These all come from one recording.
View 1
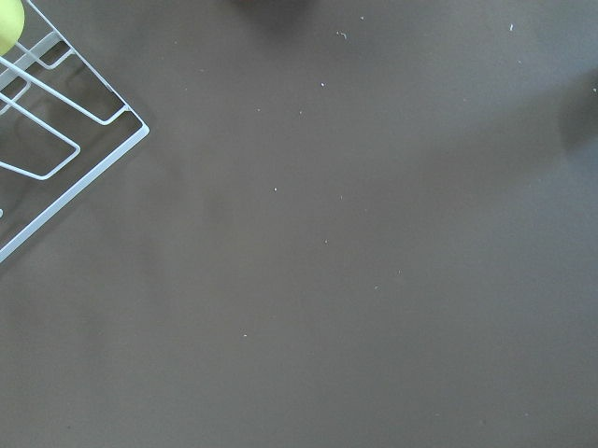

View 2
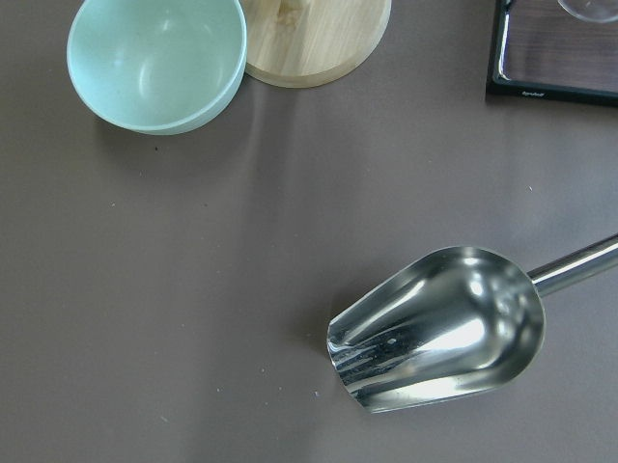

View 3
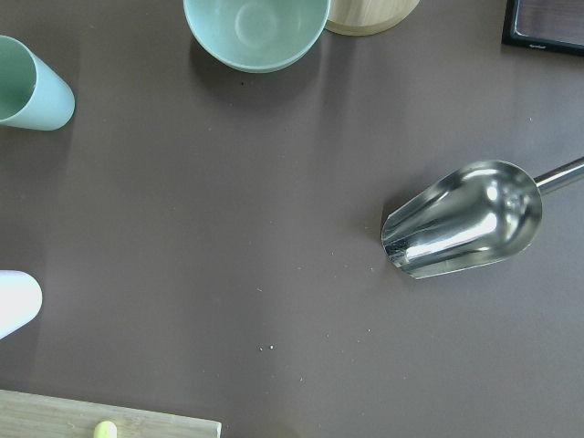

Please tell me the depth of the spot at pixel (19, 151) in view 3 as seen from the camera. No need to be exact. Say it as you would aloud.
Forty-four centimetres
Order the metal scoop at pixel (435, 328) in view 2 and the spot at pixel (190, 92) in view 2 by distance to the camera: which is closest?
The metal scoop at pixel (435, 328) in view 2
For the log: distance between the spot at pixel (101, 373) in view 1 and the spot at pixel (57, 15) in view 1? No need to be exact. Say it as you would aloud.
Thirty-four centimetres
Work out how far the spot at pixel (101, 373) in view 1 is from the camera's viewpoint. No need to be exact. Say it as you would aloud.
Thirty-seven centimetres
